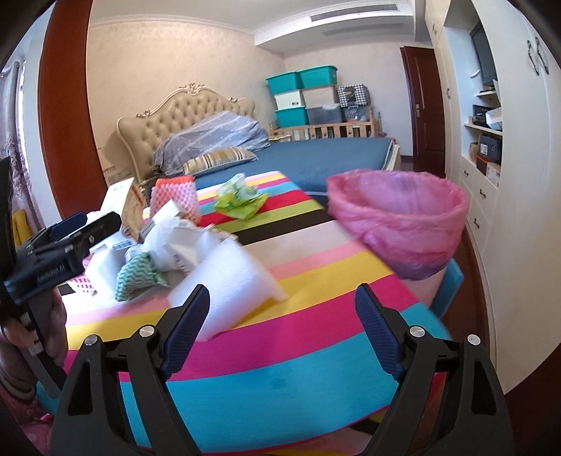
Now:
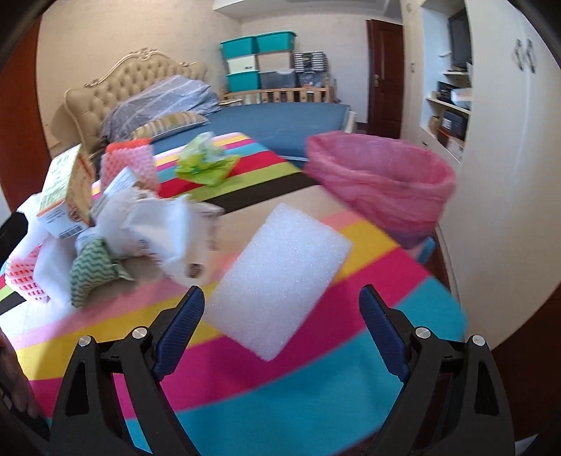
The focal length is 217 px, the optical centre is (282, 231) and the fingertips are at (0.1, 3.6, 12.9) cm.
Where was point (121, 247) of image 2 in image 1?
[162, 261]
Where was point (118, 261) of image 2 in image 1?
[158, 271]
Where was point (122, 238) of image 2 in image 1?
[162, 253]
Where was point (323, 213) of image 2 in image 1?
[328, 245]
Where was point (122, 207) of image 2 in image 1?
[164, 231]
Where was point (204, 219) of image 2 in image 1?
[223, 244]
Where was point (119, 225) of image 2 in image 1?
[161, 244]
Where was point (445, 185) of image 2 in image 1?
[452, 214]
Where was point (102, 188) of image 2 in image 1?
[151, 215]
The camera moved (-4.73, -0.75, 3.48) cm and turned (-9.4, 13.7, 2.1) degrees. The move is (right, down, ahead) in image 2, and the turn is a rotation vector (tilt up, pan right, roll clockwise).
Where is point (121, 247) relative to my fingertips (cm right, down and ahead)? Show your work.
Match in image 1: (162, 261)
Lens distortion: too large to triangulate
Depth ≈ 15.9 cm
Right of the camera ≈ -14.8 cm
Down from the camera ≈ 1.5 cm
From the fingertips = (right, down, depth) - fingertips = (-14.8, 1.5, 15.9) - (0.1, 3.6, 12.9) = (-14.9, -2.1, 3.0) cm
Would the fingertips close on that exact spot? no
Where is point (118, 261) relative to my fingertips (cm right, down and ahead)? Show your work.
Match in image 1: (158, 271)
Lens distortion: too large to triangulate
Depth ≈ 16.1 cm
Right of the camera ≈ -15.6 cm
Down from the camera ≈ 2.8 cm
From the fingertips = (right, down, depth) - fingertips = (-15.6, 2.8, 16.1) - (0.1, 3.6, 12.9) = (-15.7, -0.8, 3.2) cm
Would the fingertips close on that exact spot? no
